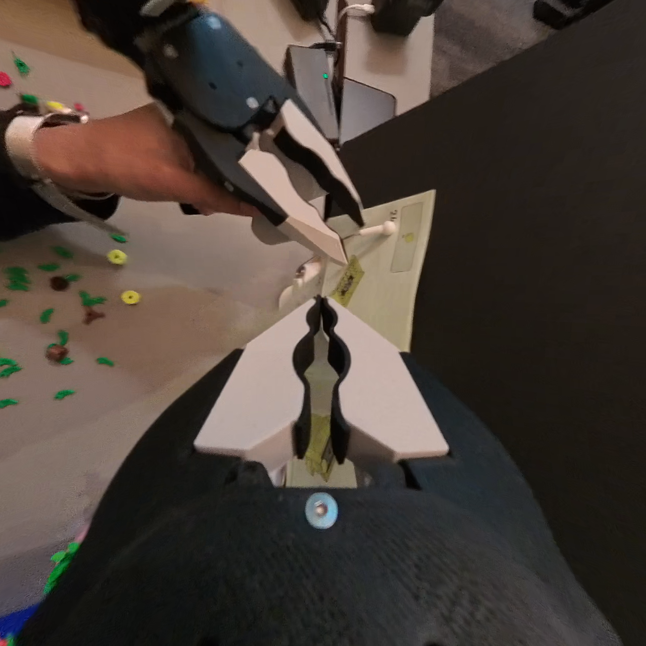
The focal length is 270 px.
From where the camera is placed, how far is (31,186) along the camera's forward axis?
0.19 metres

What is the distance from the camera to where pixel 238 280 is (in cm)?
37.7

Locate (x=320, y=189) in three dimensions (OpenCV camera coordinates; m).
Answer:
(-0.002, -0.108, 0.218)

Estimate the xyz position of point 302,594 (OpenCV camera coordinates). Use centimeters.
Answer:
(-0.3, 4.1, 4.1)

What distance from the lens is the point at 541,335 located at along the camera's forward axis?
0.420ft

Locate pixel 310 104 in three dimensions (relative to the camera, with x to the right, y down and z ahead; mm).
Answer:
(-17, -310, 384)

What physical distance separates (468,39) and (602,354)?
2.02 metres

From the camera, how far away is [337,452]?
0.08m

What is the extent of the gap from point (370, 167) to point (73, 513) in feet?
1.62

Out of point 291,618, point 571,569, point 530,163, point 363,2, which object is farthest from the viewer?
point 363,2

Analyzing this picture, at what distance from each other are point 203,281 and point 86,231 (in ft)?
0.45

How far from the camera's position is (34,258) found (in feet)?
1.00

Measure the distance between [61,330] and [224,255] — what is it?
0.671 feet

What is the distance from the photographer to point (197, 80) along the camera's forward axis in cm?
13.9

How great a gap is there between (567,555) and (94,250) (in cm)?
46.8

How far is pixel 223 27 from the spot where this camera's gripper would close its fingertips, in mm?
162

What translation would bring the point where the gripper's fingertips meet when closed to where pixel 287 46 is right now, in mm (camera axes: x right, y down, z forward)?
(-49, -369, 223)

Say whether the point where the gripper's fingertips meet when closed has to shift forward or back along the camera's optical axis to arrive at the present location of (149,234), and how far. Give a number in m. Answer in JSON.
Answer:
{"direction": "forward", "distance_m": 0.189}

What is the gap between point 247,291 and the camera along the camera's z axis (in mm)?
381

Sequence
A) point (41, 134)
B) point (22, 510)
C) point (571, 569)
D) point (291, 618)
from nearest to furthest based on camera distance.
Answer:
point (291, 618)
point (571, 569)
point (41, 134)
point (22, 510)

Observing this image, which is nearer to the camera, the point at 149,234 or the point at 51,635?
the point at 51,635

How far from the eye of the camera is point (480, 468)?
61 mm

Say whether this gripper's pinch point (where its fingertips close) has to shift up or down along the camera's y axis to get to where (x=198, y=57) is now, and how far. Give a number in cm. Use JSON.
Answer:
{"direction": "up", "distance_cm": 12.3}

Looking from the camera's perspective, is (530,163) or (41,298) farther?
(41,298)

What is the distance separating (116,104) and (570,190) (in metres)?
0.47

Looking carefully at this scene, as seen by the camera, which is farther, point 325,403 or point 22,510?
point 22,510

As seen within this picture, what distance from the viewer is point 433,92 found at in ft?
4.32
